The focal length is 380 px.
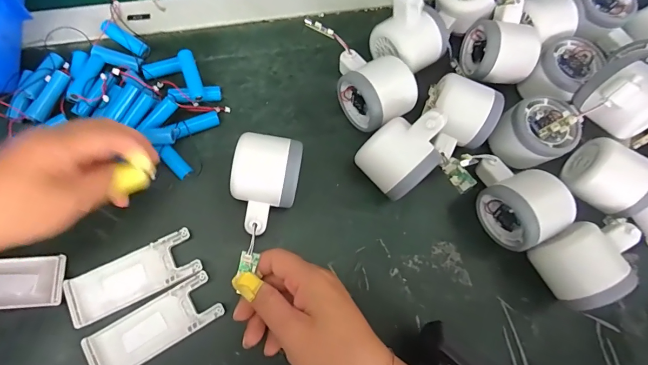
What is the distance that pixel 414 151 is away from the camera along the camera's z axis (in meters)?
0.32

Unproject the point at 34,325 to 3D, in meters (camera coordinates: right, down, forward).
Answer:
(-0.241, 0.119, 0.299)

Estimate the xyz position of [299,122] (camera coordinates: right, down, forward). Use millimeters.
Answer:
(-26, -61, 375)

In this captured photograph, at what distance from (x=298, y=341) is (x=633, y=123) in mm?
334

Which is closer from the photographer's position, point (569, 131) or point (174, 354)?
point (174, 354)

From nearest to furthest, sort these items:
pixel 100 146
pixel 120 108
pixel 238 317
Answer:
pixel 100 146
pixel 238 317
pixel 120 108

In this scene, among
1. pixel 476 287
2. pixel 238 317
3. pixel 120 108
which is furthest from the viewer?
pixel 476 287

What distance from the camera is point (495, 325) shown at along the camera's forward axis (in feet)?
1.17

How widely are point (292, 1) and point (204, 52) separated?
113 millimetres

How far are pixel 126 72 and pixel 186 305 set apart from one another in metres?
0.22

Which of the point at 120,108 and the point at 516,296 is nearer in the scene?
the point at 120,108

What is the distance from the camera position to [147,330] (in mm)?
305

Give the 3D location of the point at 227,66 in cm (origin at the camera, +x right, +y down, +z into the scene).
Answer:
(-10.0, -12.0, 37.6)

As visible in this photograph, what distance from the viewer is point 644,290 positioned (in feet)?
1.25

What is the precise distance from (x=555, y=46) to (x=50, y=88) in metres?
0.48

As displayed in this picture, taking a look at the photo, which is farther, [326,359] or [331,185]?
[331,185]

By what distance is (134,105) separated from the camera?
1.083 ft

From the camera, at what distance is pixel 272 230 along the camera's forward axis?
1.138 ft

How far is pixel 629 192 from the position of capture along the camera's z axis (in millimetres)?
353

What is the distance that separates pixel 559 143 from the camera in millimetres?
357

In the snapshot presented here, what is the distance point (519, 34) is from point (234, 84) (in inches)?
11.05

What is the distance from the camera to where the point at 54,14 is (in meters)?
0.36

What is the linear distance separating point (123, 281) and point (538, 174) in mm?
368
